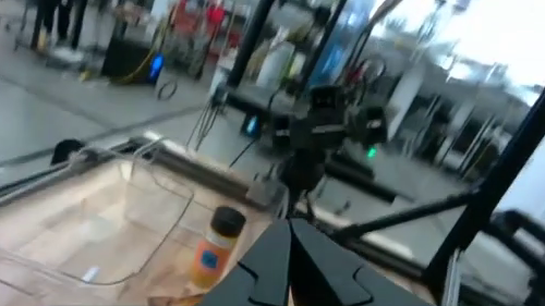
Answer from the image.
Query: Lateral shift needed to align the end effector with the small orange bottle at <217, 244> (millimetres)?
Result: 65 mm left to line up with the small orange bottle at <217, 244>.
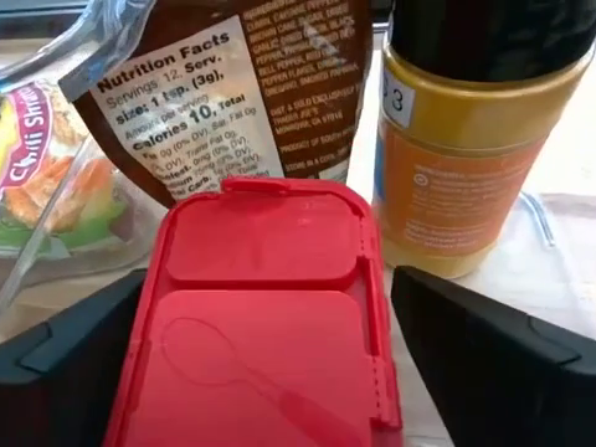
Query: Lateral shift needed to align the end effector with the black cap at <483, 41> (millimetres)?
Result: 40 mm right to line up with the black cap at <483, 41>.
